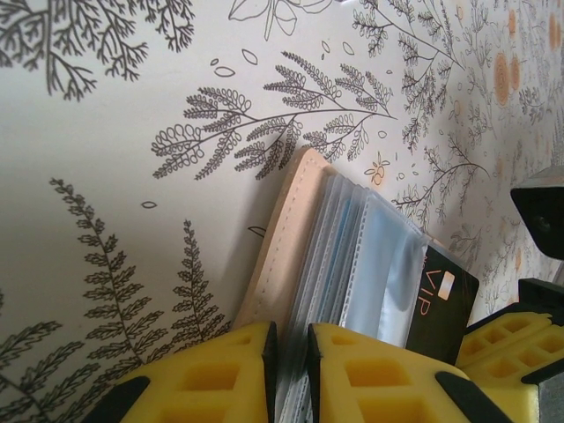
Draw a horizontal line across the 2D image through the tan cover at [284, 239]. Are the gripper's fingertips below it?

yes

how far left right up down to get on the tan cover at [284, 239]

0.002 meters to the left; 0.021 meters up

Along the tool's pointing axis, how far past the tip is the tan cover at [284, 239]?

0.017 meters

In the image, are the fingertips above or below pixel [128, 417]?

above

